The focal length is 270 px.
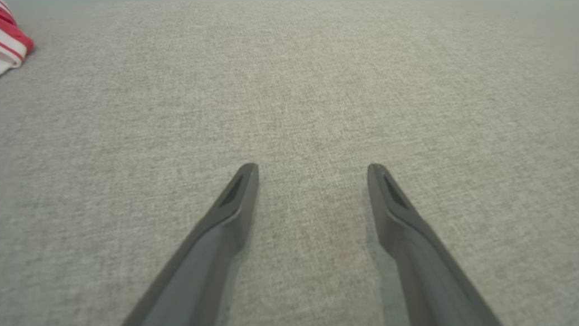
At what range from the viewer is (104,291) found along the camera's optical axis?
0.084 m

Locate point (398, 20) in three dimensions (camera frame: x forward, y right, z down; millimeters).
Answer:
(228, 95, -124)

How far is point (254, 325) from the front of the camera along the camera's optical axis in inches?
3.14

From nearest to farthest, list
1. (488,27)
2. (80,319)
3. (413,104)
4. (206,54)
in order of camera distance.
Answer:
1. (80,319)
2. (413,104)
3. (206,54)
4. (488,27)

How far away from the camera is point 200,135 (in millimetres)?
125

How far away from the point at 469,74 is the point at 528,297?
13.7 cm

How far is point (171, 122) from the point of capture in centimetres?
13.0

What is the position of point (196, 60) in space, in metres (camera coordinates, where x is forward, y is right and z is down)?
(0.167, -0.056, -0.063)

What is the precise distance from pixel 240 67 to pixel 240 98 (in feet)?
0.099

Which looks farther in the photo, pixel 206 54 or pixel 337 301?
pixel 206 54

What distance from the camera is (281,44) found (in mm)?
185

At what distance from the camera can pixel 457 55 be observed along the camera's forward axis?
185 mm

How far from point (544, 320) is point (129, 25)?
28.2 cm

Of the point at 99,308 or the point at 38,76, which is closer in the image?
the point at 99,308

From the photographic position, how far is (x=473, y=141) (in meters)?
0.128

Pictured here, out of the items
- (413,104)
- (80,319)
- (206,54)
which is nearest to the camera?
(80,319)

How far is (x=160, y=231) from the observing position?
0.096m

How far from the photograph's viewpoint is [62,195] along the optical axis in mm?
104

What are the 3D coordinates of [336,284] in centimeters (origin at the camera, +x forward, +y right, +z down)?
(8.7, 1.5, 3.9)

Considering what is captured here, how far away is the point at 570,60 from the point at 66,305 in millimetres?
333

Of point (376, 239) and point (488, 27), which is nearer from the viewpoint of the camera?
point (376, 239)

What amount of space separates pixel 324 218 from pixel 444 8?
0.283 metres

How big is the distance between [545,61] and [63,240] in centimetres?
30.6
